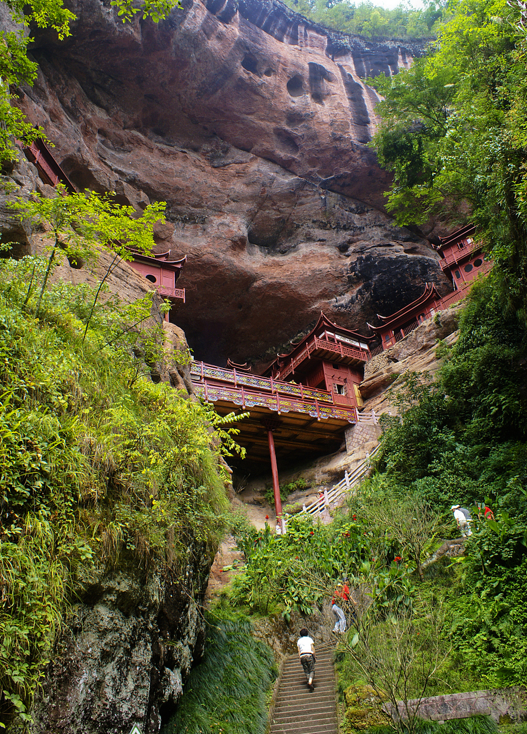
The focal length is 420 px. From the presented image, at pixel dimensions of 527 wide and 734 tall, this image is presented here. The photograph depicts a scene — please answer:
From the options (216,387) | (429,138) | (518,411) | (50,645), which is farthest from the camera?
(429,138)

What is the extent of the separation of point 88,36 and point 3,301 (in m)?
23.7

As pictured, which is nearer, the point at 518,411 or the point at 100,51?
the point at 518,411

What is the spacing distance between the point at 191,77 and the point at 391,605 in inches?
1164

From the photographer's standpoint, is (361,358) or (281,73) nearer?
(361,358)

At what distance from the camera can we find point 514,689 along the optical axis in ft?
16.7

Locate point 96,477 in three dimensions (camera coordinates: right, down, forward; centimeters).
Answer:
(-196, 130, 495)

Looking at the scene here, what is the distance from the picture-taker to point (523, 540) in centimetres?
630

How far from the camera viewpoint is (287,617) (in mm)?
8781

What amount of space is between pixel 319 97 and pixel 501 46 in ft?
69.1

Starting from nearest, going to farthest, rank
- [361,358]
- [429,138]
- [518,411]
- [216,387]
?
[518,411]
[216,387]
[429,138]
[361,358]

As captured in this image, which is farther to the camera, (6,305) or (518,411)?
(518,411)

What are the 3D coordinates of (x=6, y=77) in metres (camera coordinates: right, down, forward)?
(-5.12, -5.77, 8.38)

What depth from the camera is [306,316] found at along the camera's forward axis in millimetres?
26531

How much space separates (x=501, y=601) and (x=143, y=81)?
2972 centimetres

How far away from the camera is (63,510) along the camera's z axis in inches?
172

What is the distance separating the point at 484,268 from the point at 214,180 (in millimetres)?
17017

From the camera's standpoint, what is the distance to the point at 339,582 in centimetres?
823

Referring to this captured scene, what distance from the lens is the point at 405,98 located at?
1889 cm

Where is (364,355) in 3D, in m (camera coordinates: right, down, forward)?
(6.04, -0.70, 25.17)

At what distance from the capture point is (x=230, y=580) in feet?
32.5

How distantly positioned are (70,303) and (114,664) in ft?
18.2

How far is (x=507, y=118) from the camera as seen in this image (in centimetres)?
789
